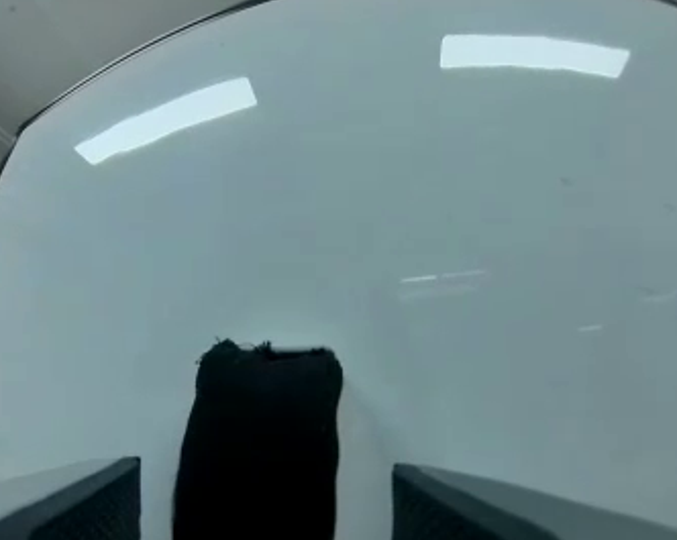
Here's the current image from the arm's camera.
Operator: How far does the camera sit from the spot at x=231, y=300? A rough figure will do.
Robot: I'd estimate 153 mm.
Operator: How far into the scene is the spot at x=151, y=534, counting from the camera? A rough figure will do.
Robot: Somewhere near 100 mm.
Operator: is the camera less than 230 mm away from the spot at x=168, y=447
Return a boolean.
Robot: True
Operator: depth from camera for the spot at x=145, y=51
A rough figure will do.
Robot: Around 324 mm.
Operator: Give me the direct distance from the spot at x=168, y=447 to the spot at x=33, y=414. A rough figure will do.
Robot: It's about 126 mm.
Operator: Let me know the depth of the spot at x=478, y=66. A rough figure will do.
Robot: About 212 mm from the camera.
